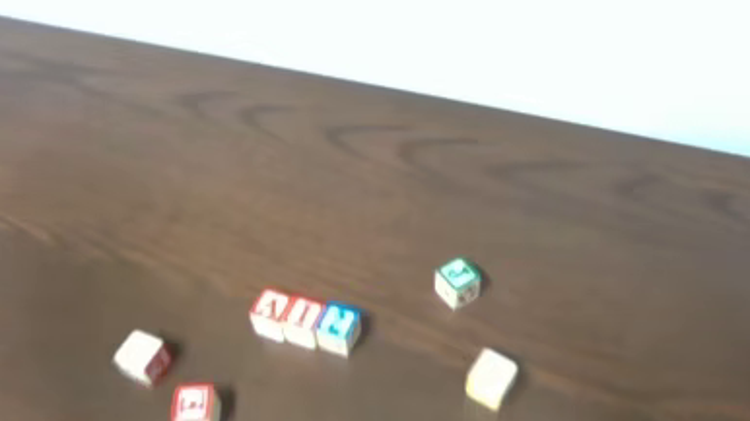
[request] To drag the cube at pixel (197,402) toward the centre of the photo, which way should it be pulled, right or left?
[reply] right
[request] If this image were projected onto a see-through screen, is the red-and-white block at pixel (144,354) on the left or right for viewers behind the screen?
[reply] right
